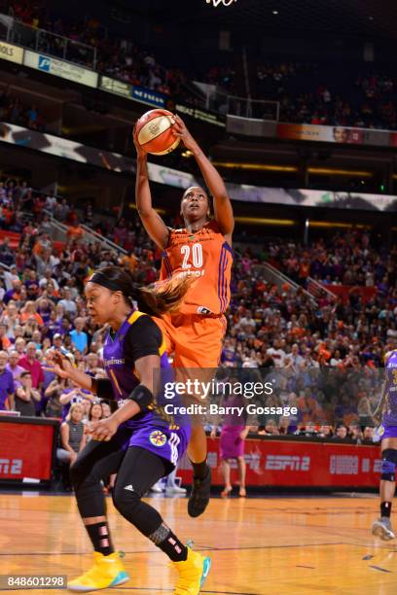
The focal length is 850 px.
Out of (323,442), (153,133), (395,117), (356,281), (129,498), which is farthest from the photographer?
(395,117)

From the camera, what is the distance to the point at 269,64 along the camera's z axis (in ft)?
142

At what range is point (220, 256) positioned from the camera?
6.73 meters

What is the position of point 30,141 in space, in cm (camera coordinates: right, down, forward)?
(-608, -566, 3067)

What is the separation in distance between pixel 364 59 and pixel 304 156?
6.64 metres

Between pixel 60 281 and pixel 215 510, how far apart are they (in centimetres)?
943

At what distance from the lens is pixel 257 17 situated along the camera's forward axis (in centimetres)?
4134

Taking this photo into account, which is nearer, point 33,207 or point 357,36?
point 33,207

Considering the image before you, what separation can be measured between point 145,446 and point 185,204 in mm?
2389

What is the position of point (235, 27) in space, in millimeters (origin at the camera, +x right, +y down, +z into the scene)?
(1908, -13752, 43094)

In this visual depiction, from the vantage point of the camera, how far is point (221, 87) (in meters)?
40.5

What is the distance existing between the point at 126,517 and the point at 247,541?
409 cm

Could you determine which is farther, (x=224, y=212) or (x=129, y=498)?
(x=224, y=212)

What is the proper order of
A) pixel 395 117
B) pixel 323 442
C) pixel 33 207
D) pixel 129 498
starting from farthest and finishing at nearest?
pixel 395 117 → pixel 33 207 → pixel 323 442 → pixel 129 498

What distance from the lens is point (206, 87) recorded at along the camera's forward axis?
3834 centimetres

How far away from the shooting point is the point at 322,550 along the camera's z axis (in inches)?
323

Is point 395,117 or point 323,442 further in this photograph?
point 395,117

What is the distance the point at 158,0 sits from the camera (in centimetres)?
4162

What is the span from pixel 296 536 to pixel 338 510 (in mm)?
4381

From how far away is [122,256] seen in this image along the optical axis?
25.8 meters

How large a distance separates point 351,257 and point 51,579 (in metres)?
32.0

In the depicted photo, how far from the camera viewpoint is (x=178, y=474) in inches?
590

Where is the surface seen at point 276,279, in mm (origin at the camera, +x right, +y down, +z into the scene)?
(3153, -725, 34062)
